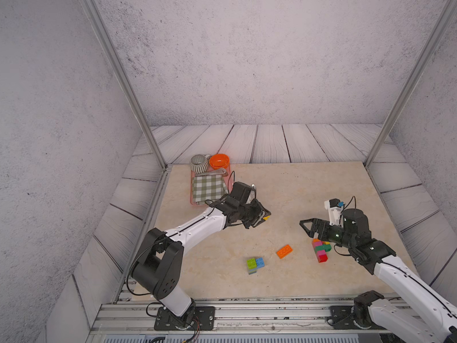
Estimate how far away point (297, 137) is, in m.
1.147
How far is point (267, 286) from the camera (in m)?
0.818
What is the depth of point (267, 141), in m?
1.161
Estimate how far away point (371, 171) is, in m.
1.262
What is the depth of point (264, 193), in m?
1.109
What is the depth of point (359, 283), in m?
0.826
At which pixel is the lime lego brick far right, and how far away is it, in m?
(251, 263), 0.803 m
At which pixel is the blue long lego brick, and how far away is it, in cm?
(260, 261), 82.5 cm
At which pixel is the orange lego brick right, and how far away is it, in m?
(284, 251), 0.902 m
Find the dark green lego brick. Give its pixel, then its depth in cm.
(324, 247), 89.1 cm
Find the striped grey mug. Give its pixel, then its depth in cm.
(198, 162), 122.7 cm
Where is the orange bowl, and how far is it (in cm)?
(218, 161), 120.6 cm
